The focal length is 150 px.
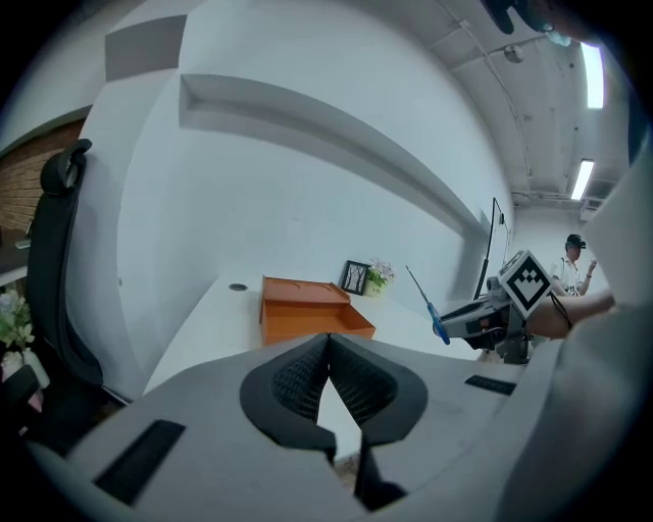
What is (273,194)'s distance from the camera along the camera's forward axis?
637 mm

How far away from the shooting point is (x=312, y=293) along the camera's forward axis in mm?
507

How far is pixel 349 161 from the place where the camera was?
2.446 feet

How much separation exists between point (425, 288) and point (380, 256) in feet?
2.200

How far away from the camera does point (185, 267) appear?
0.532m

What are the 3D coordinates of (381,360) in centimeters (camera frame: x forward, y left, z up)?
(6.9, -2.7, -5.1)

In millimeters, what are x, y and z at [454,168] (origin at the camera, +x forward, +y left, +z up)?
(915, -1002, 733)

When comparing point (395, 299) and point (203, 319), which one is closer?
point (203, 319)

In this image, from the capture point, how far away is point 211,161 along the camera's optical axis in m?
0.499

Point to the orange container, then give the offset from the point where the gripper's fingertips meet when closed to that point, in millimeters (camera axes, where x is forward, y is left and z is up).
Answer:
[305, 309], offset (343, 77, -96)

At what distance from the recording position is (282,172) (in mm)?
630

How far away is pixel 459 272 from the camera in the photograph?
1510mm

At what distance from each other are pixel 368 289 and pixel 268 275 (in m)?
0.523

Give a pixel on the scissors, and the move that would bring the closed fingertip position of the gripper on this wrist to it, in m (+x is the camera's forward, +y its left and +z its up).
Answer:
(438, 323), offset (0.098, -0.169, -0.049)

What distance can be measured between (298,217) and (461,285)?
213.5 centimetres

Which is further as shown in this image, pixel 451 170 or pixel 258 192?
pixel 451 170

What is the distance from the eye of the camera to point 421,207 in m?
1.031

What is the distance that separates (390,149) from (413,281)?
95.3 centimetres

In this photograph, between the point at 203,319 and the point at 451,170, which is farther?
the point at 451,170
